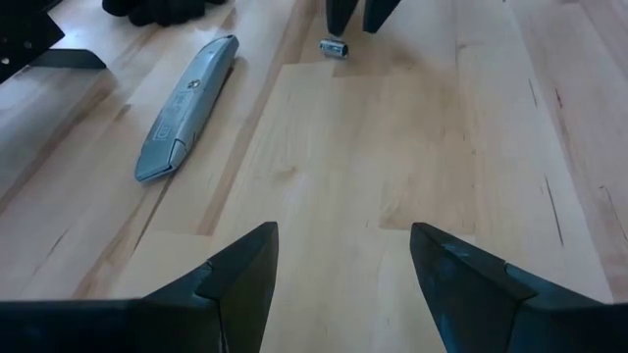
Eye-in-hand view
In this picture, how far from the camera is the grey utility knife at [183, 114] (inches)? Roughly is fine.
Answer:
approx. 8 in
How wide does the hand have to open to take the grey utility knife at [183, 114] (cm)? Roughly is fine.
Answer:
approx. 3 cm
